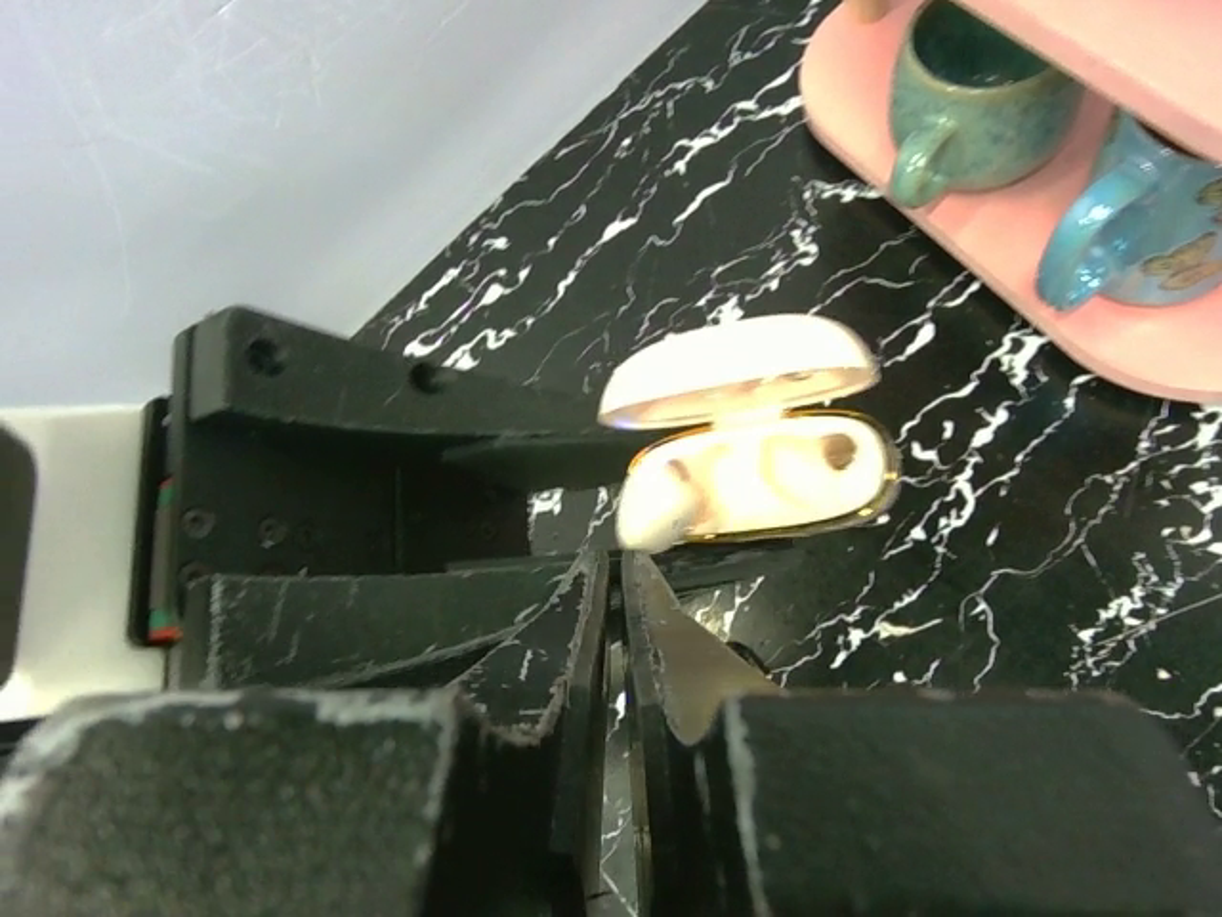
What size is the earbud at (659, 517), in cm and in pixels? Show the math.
True size ≈ 1.6 cm
Edge pixels: (645, 470), (669, 547)
Size in pixels = sqrt((669 - 645)^2 + (547 - 470)^2) = 81 px
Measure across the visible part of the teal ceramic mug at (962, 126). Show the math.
True size ≈ 9.8 cm
Edge pixels: (891, 82), (1034, 171)
Size in pixels = sqrt((1034 - 891)^2 + (171 - 82)^2) = 168 px
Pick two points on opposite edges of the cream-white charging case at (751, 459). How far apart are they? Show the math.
True size ≈ 4.2 cm
Edge pixels: (730, 324), (764, 537)
Size in pixels = sqrt((764 - 730)^2 + (537 - 324)^2) = 216 px
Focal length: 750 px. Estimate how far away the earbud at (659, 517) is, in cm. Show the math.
Distance = focal length * true size / size in pixels = 750 * 1.6 / 81 = 14.8 cm
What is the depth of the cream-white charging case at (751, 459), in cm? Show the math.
Distance = focal length * true size / size in pixels = 750 * 4.2 / 216 = 14.6 cm
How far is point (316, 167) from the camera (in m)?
0.555
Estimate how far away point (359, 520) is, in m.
0.166
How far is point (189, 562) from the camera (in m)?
0.134
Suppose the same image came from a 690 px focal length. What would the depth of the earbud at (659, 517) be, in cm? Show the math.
Distance = focal length * true size / size in pixels = 690 * 1.6 / 81 = 13.6 cm
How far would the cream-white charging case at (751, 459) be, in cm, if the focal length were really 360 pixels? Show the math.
Distance = focal length * true size / size in pixels = 360 * 4.2 / 216 = 7.0 cm
